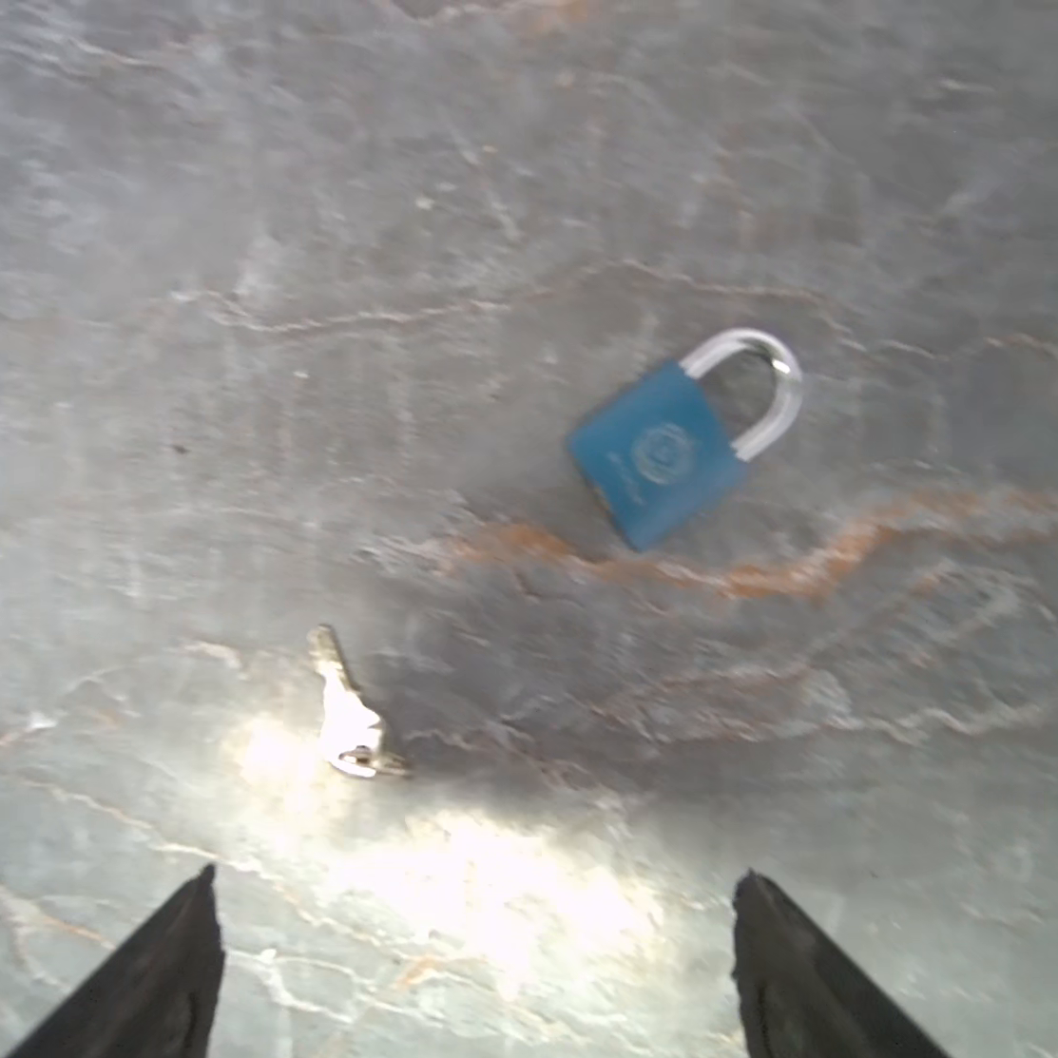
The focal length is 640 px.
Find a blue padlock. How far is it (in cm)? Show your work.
Position in the image: (652, 449)
Edges: (599, 496), (795, 356)
Span in pixels = √((795 - 599)² + (496 - 356)²) = 241 px
True span ≈ 4.3 cm
Depth = focal length × true span / span in pixels = 640 × 4.3 / 241 = 11.4 cm
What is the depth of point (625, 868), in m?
0.133
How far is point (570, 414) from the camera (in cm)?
12.7
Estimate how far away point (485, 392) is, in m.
0.128
